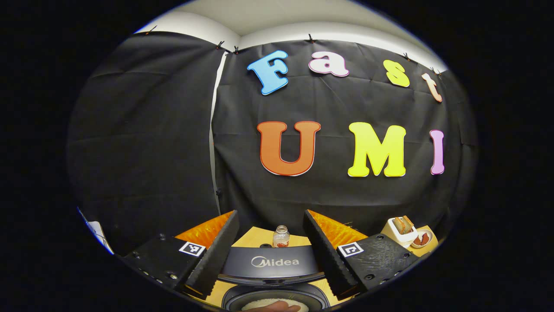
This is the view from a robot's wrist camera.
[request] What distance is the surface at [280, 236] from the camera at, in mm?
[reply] 396
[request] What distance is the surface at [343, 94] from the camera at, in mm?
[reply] 532
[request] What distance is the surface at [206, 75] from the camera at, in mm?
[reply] 611
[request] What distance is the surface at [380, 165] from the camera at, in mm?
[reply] 503
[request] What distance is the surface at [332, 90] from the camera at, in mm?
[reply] 546
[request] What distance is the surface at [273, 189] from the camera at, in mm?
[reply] 652
